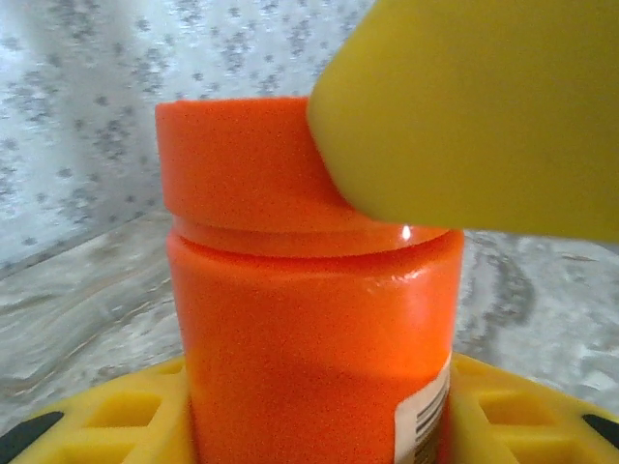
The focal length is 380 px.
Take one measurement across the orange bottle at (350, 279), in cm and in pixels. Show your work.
True span: about 4.4 cm
Edges: (173, 286), (459, 276)
Span in the image = sqrt((459 - 173)^2 + (286 - 276)^2) = 286 px
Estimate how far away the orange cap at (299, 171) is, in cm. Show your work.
True span: about 1.9 cm
Edges: (297, 98), (302, 255)
Span in the image = sqrt((302 - 297)^2 + (255 - 98)^2) = 157 px
Distance from the camera = focal length * true span / span in the image = 380 * 1.9 / 157 = 4.6 cm
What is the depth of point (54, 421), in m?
0.058
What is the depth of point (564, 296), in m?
0.454
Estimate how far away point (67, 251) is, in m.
0.425
